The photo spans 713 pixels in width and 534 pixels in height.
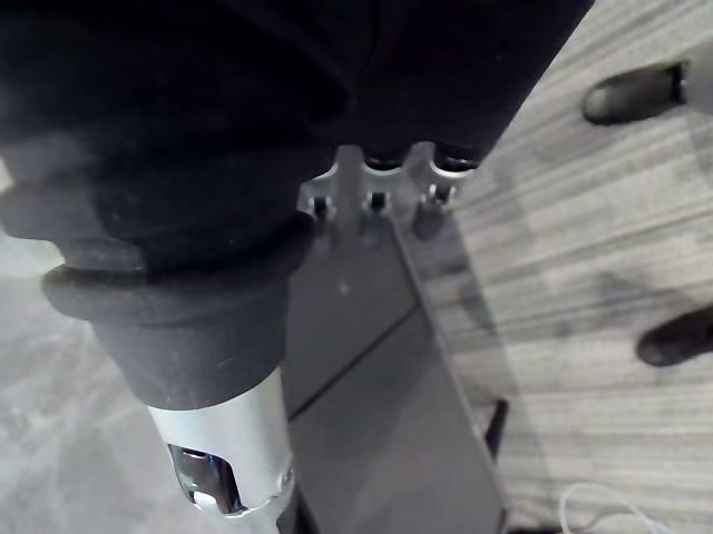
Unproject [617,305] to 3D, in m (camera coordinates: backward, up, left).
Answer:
(-0.559, -0.045, -0.455)

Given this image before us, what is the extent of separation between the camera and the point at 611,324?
573 millimetres

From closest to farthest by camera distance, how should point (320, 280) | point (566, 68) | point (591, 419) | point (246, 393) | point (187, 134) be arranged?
1. point (187, 134)
2. point (246, 393)
3. point (320, 280)
4. point (566, 68)
5. point (591, 419)

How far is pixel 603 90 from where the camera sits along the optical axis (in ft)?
1.55

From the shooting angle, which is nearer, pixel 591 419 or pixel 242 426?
pixel 242 426

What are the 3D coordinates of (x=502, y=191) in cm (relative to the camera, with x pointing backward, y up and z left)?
(-59.5, 15.4, -27.8)

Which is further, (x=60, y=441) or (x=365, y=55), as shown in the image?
(x=60, y=441)

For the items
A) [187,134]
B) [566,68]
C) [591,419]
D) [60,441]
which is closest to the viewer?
[187,134]

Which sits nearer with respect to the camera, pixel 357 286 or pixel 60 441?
pixel 60 441

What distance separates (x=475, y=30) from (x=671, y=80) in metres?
0.58

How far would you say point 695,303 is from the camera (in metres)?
0.50

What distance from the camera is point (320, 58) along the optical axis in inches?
2.00

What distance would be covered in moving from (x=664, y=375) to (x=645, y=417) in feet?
0.30

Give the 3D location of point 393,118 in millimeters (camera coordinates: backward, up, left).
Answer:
(-84, 40, -12)

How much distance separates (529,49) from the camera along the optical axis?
0.07 meters

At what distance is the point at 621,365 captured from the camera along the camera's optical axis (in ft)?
1.92

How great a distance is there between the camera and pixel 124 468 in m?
0.20

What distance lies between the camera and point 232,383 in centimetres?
6.5

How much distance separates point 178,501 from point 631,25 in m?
0.72

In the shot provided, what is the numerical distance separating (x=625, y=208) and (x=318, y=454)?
0.57m

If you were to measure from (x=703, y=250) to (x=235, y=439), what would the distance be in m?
0.68

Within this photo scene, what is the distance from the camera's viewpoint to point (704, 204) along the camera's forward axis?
1.502 feet

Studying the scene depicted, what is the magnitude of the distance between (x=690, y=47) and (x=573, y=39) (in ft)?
0.47
